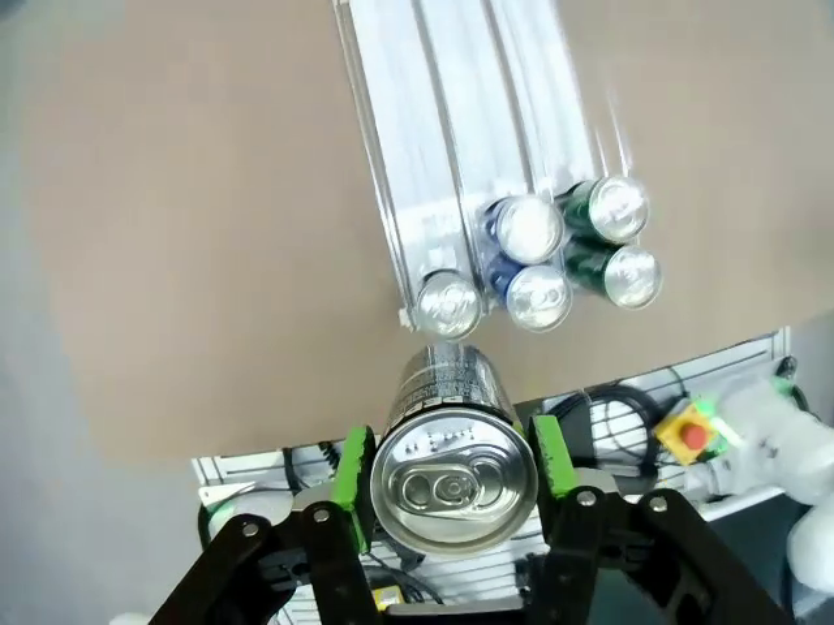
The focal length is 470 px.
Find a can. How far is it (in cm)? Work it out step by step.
Pixel: (623, 274)
Opposite edges: (609, 300), (615, 246)
Apparent size = sqrt((615 - 609)^2 + (300 - 246)^2) = 54 px
Real size ≈ 4.2 cm
Distance from the camera = focal length * real size / apparent size = 470 * 4.2 / 54 = 36.6 cm
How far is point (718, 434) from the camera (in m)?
0.630
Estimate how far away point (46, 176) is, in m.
0.475
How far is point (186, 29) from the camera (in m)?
0.433
